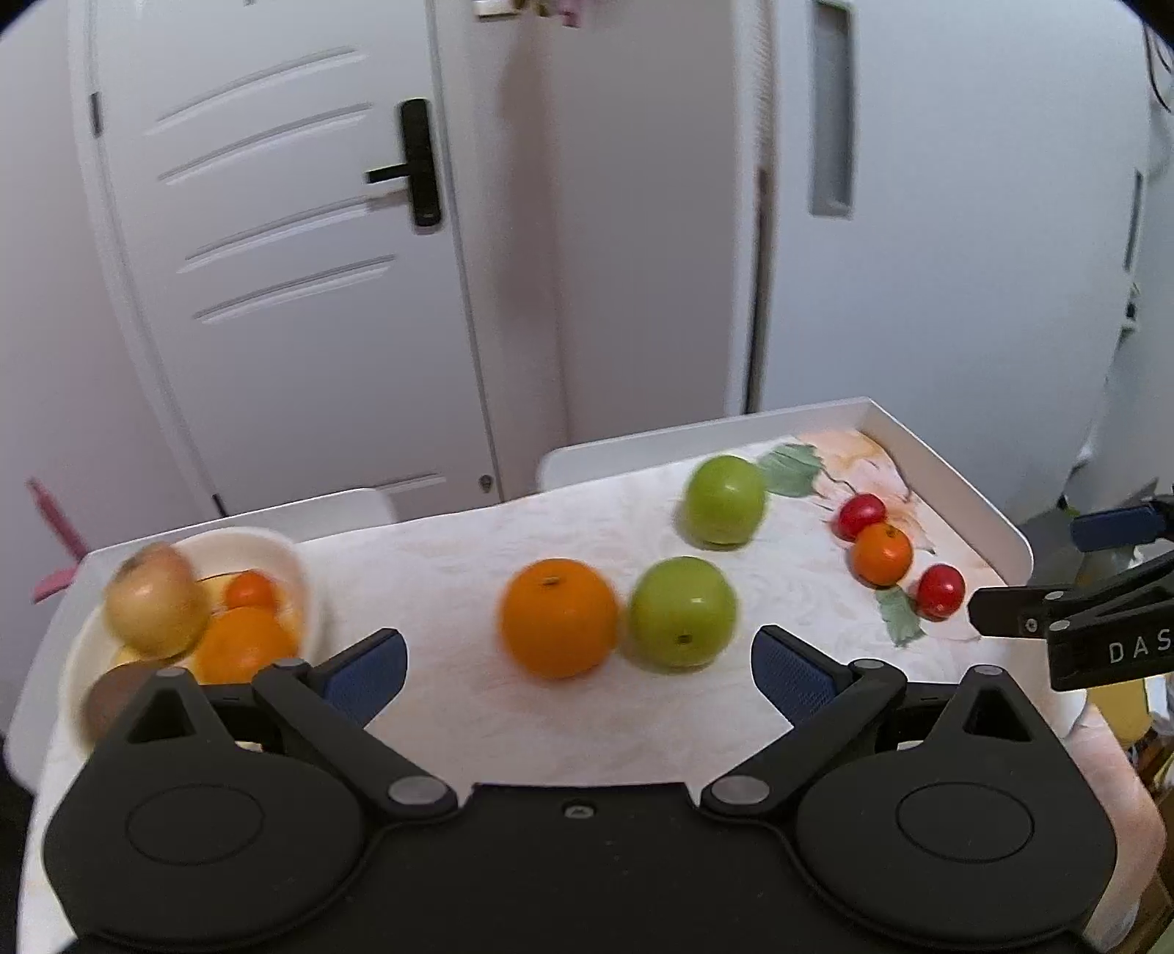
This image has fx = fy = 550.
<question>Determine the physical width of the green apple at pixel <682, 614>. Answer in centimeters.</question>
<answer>5.1 centimeters</answer>
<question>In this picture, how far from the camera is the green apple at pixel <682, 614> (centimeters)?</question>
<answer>24.5 centimeters</answer>
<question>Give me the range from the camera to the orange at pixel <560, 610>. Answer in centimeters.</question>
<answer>24.8 centimeters</answer>
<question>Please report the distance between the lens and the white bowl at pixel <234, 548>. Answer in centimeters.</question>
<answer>32.0 centimeters</answer>
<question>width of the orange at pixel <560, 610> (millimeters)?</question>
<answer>57 millimeters</answer>
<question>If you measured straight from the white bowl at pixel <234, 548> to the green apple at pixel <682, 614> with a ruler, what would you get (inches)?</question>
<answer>11.5 inches</answer>
